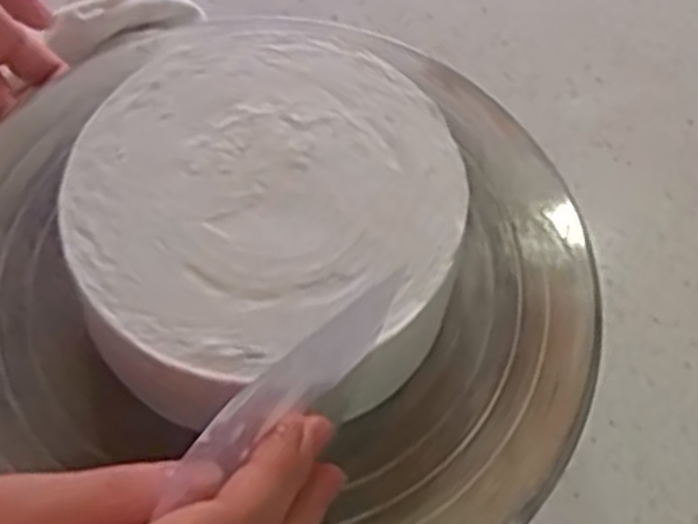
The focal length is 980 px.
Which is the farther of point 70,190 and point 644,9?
point 644,9

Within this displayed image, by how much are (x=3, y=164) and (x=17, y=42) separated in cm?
7.8

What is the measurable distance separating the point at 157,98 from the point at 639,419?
1.098ft

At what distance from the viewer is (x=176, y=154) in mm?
389

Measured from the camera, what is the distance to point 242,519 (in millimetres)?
296

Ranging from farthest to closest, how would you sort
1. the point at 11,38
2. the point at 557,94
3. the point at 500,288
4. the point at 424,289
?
the point at 557,94, the point at 11,38, the point at 500,288, the point at 424,289

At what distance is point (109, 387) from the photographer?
0.421 m

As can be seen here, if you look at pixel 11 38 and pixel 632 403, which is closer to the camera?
pixel 11 38

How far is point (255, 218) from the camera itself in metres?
0.379

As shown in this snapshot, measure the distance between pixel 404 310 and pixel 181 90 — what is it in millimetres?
128

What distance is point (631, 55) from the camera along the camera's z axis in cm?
68.1

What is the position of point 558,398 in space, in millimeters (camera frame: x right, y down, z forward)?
(93, 61, 433)

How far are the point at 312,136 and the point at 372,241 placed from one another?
5.2 centimetres

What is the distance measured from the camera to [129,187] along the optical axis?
38.3cm

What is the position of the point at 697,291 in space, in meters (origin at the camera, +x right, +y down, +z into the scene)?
(0.220, 0.020, 0.602)

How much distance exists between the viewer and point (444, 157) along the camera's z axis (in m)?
0.395

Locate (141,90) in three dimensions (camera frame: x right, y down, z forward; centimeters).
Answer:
(-8.1, -6.9, 40.0)

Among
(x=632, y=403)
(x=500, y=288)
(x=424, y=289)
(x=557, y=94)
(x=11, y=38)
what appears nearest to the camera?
(x=424, y=289)

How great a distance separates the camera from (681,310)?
59.6cm

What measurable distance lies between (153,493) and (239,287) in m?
0.085

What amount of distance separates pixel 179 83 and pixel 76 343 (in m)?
0.117

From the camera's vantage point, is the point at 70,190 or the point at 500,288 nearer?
the point at 70,190

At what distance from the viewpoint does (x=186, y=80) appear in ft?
1.320
